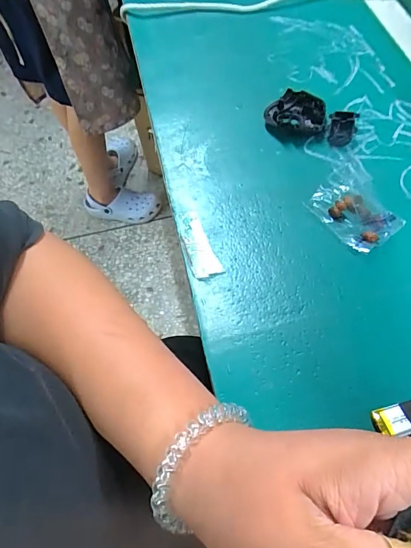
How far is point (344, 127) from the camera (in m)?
0.374
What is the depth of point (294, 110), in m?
0.383
